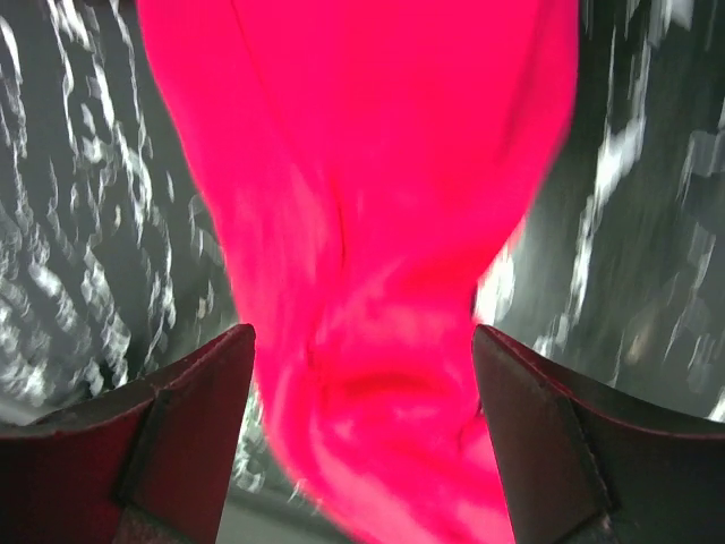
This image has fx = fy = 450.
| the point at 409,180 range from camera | 0.24 m |
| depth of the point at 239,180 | 0.27 m |
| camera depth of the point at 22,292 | 0.40 m |
